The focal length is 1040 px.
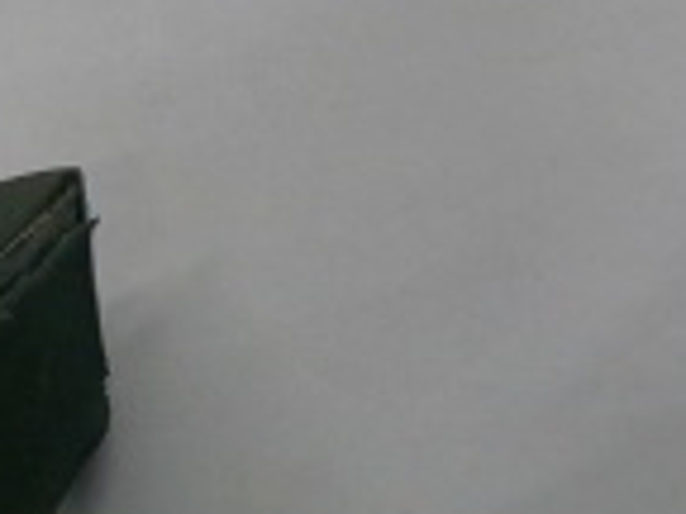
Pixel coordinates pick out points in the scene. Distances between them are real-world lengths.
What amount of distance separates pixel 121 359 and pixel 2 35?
1.86 inches

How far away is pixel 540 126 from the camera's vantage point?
0.12 metres

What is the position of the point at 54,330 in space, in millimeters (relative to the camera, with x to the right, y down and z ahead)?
(-23, 6, 87)

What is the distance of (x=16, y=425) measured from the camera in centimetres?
8.1

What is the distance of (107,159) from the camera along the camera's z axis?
0.12m

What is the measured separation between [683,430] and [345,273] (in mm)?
40

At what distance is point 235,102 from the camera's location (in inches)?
4.93

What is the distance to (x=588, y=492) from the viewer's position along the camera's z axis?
10.2 centimetres

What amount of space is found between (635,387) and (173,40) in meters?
0.07

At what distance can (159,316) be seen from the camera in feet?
0.38

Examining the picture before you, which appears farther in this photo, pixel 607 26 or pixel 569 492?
pixel 607 26

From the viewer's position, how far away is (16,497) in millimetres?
81

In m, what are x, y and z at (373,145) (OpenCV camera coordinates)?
(0.004, -0.013, 0.121)

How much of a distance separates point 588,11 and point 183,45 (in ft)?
0.17

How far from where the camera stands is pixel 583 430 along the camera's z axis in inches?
4.12

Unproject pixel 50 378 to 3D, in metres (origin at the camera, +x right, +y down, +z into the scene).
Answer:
(-0.024, 0.010, 0.086)

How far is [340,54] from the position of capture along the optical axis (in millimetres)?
127

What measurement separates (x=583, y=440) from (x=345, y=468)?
24 mm
